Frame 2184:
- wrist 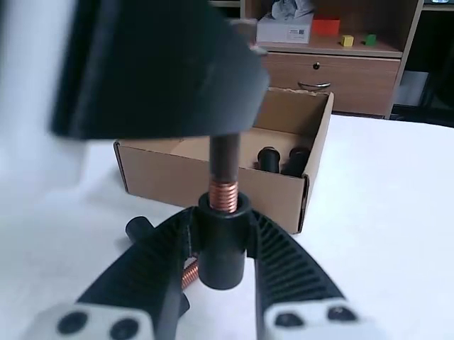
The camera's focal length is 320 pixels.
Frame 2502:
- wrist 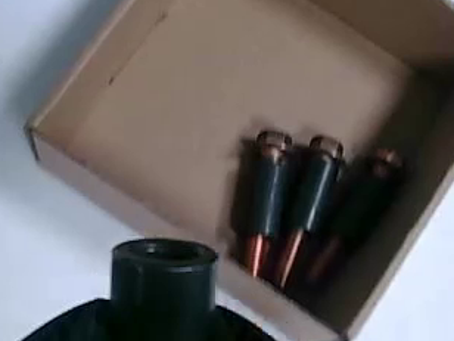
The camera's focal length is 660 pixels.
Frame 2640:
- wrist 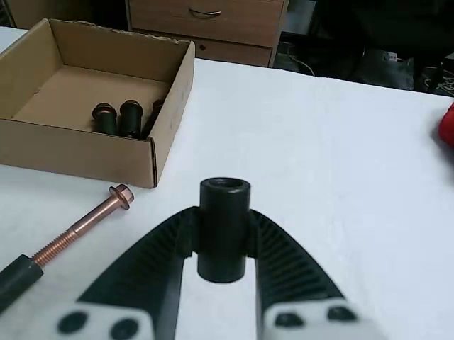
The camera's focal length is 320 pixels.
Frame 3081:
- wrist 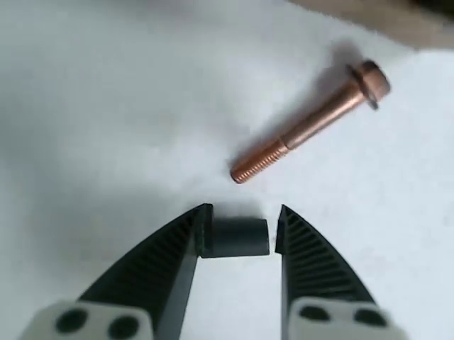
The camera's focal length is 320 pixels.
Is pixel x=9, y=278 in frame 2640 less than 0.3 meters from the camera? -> yes
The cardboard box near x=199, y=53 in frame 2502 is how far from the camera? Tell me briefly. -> Close to 0.332 meters.
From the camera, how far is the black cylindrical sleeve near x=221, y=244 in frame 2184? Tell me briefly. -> Depth: 0.121 meters.
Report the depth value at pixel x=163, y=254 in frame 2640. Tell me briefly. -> Roughly 0.103 meters from the viewpoint.
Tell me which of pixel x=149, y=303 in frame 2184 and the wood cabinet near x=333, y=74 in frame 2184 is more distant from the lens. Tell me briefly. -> The farther one is the wood cabinet near x=333, y=74 in frame 2184.
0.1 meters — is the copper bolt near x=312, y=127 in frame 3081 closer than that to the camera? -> no
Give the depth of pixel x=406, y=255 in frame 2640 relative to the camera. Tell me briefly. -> 0.251 meters or so.
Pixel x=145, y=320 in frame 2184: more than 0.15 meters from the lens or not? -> no
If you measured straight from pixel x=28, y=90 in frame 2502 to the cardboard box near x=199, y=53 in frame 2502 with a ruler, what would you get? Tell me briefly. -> approx 0.084 meters
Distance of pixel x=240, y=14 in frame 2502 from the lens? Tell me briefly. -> That's 0.342 meters.
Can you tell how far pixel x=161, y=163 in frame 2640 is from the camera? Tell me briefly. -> The depth is 0.262 meters.
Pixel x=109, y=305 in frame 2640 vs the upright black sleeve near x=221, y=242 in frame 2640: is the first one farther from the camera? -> no
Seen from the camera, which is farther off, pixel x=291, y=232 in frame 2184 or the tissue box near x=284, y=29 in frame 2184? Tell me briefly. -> I'd go with the tissue box near x=284, y=29 in frame 2184.
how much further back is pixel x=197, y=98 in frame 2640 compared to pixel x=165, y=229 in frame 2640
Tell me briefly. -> 0.245 meters behind.
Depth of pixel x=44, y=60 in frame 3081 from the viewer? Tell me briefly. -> Maybe 0.139 meters.
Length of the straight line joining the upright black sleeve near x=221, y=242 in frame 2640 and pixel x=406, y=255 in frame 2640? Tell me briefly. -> They're about 0.193 meters apart.
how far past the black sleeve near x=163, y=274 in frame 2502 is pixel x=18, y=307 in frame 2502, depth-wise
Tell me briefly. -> My estimate is 0.168 meters.
